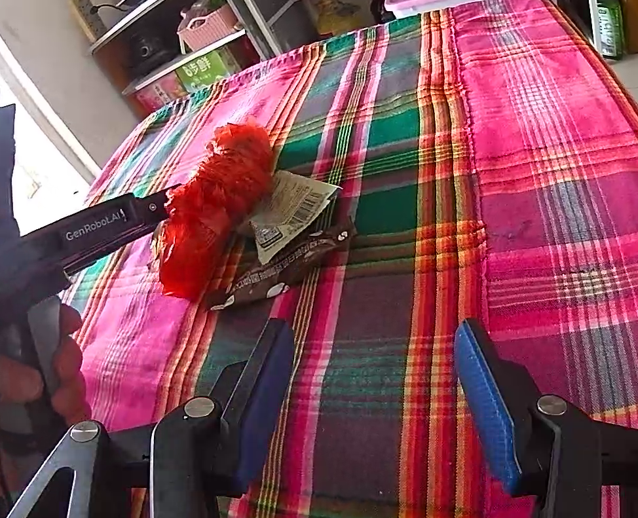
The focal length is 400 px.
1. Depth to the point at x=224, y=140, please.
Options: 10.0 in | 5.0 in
10.0 in
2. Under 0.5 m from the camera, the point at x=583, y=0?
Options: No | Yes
No
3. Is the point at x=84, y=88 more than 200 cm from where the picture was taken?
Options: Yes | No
No
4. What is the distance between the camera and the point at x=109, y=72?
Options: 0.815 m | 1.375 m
1.375 m
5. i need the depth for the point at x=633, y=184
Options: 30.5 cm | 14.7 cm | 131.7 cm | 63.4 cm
14.7 cm
